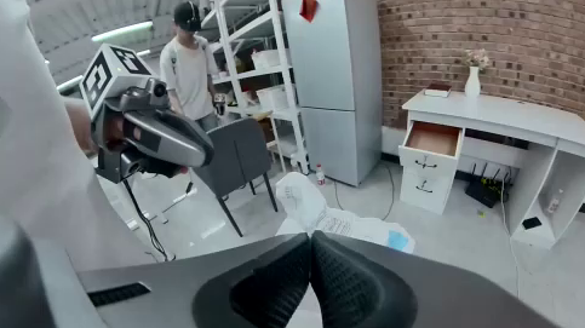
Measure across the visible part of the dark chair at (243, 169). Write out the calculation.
Physical size ≈ 43.8 cm
Edges: (212, 192), (269, 152)
Size in the image = √((269 − 212)² + (192 − 152)²) = 70 px
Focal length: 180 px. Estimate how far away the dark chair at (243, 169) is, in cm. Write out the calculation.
Depth = focal length × physical size / size in the image = 180 × 43.8 / 70 = 112.6 cm
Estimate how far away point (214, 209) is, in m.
1.62
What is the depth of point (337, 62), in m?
1.25
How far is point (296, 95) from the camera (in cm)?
173.5
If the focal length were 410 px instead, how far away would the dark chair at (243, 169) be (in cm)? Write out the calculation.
Depth = focal length × physical size / size in the image = 410 × 43.8 / 70 = 256.5 cm
